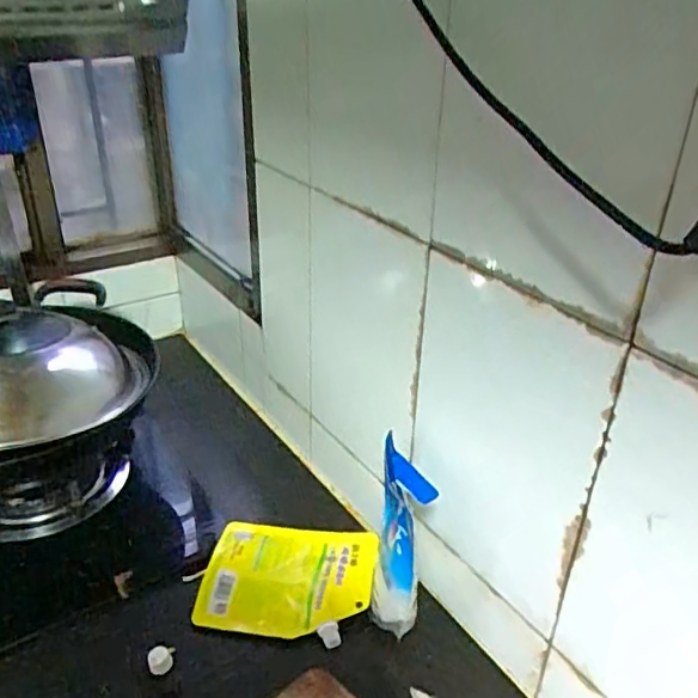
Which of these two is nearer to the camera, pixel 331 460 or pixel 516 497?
pixel 516 497

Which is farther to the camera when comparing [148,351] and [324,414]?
[324,414]

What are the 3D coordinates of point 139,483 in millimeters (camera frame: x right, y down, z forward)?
(-277, 177, 882)

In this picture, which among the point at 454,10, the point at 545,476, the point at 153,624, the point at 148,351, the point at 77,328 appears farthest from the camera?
the point at 148,351

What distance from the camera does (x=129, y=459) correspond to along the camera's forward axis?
88.7cm

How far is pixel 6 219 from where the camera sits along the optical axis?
127.2 centimetres

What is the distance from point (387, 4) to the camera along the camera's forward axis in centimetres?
72.1

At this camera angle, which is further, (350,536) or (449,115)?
(350,536)

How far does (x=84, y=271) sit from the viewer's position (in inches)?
46.79

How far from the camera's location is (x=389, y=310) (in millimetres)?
1036

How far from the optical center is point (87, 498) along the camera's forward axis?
2.676 ft

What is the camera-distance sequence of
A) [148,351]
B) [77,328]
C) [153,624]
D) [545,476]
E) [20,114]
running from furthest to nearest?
1. [20,114]
2. [148,351]
3. [77,328]
4. [545,476]
5. [153,624]

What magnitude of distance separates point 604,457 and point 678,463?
5.6 centimetres

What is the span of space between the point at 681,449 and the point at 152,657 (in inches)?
20.02

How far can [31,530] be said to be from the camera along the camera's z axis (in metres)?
0.790

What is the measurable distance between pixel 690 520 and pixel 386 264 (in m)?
0.591

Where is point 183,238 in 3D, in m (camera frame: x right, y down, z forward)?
(-0.283, -0.189, 1.141)

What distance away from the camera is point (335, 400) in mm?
1171

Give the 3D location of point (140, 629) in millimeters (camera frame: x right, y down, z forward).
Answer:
(-211, 284, 676)

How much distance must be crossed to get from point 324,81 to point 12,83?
21.75 inches

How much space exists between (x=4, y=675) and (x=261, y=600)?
0.809ft

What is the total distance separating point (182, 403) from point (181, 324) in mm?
330

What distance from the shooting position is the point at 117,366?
2.684 feet
